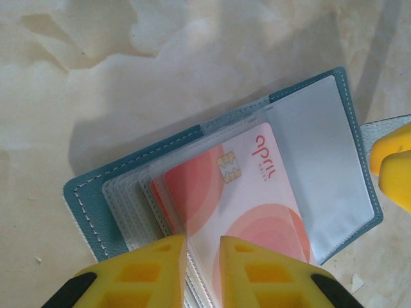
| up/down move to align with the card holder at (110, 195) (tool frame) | Up 2.0 centimeters |
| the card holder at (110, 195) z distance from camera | 8.9 centimeters |
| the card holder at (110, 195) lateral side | Left |
